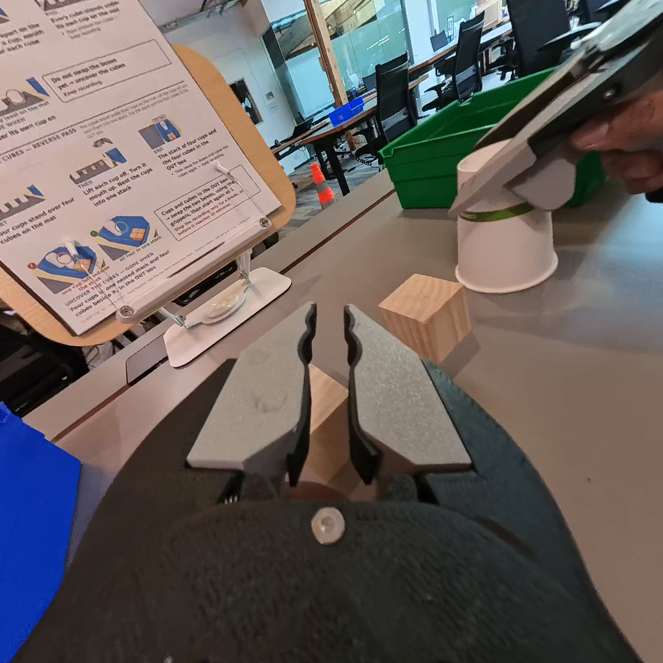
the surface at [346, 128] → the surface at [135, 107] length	276cm
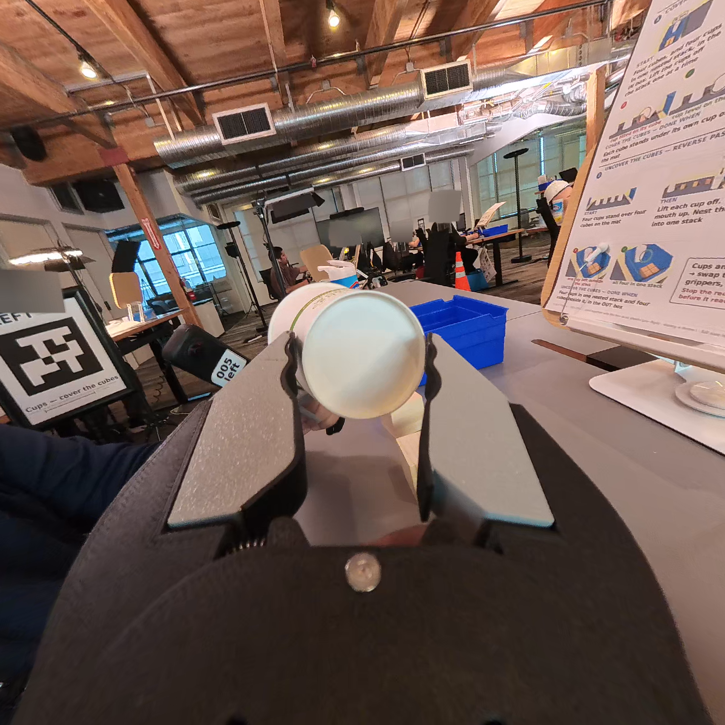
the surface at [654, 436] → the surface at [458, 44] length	585cm
